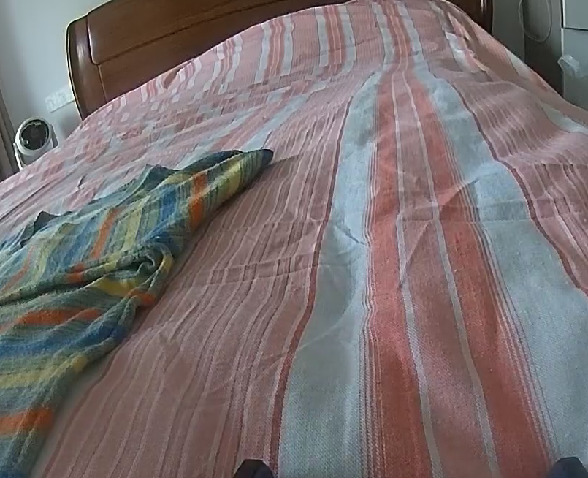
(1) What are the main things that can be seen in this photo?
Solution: A bed with a striped cover, a wooden headboard, a colorful striped cloth item, and a small rounded white and black object in the background.
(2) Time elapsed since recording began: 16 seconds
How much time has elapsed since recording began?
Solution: 16 seconds have elapsed since recording began.
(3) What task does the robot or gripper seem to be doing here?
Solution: Handling or folding a cloth item
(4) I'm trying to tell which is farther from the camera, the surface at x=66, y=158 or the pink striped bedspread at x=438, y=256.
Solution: The surface at x=66, y=158
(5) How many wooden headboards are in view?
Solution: There is one wooden headboard.
